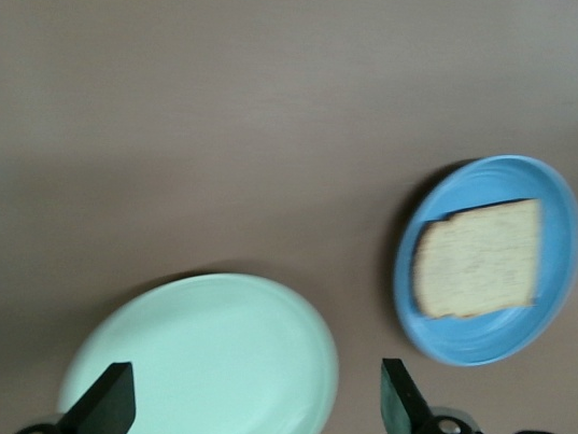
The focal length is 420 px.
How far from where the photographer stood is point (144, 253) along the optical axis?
304 millimetres

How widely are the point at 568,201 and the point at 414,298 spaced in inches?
6.86

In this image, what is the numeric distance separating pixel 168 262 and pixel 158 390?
101 millimetres

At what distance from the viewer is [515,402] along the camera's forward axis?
1.501 ft

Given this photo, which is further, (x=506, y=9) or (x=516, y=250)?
(x=516, y=250)

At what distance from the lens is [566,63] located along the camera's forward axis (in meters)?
0.387

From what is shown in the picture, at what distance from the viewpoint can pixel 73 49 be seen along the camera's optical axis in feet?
0.868

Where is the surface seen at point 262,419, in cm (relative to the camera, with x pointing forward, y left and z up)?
(35.5, 2.3, -17.2)

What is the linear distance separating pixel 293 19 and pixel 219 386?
289mm

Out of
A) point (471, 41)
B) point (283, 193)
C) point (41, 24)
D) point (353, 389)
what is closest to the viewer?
point (41, 24)

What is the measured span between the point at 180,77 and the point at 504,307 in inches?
13.99

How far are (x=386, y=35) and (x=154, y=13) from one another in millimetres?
176

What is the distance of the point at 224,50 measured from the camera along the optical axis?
29.3 centimetres

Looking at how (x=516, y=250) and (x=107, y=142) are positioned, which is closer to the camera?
(x=107, y=142)

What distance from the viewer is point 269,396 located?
35.3cm

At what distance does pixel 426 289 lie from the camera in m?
0.365

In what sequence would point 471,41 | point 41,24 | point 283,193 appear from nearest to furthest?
point 41,24
point 283,193
point 471,41

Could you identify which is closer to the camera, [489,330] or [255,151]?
[255,151]

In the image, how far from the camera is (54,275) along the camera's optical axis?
11.34 inches

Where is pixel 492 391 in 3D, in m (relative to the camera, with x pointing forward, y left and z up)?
(0.443, -0.216, -0.186)

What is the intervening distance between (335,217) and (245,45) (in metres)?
0.149

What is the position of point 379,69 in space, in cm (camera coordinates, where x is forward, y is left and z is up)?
(33.2, -7.2, 11.8)

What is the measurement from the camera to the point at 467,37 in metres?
0.350
